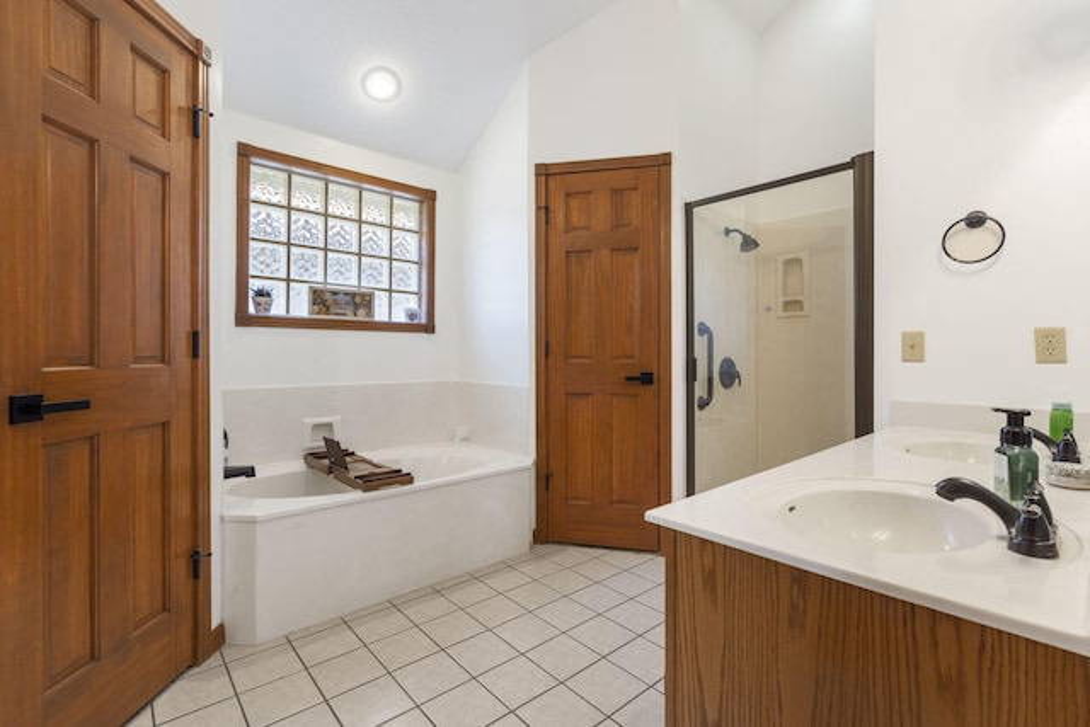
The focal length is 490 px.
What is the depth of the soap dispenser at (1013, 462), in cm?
93.4
